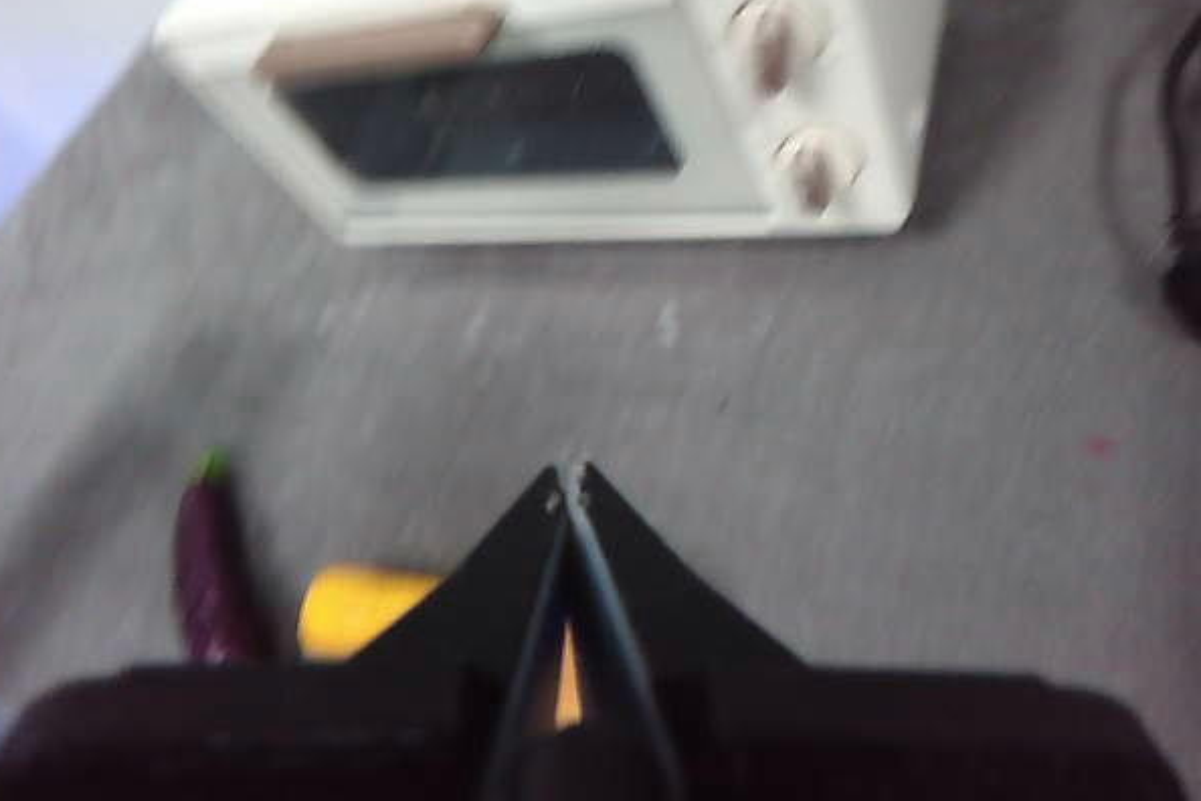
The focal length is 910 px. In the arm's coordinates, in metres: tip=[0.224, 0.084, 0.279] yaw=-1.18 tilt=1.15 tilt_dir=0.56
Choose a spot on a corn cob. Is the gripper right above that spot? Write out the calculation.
Corn cob: at (362, 609)
Going straight down, the gripper lands: below the picture
Offset right in the picture ≈ -0.189 m
Offset up in the picture ≈ 0.114 m
Picture right, in the arm's axes = (cos(yaw), sin(yaw)) = (cos(-1.18), sin(-1.18)) = (0.381, -0.925)
Picture up, in the arm's axes = (-sin(yaw), cos(yaw)) = (0.925, 0.381)
Move = offset right * picture right + offset up * picture up = -0.189 * (0.381, -0.925) + 0.114 * (0.925, 0.381) = (0.033, 0.218) m
Target = tip + move = (0.224, 0.084) + (0.033, 0.218) = (0.257, 0.302) m
Length of the move = sqrt(0.033^2 + 0.218^2) = 0.220 m
Lined up (within 0.02 m)? 0.220 >= 0.02, so no
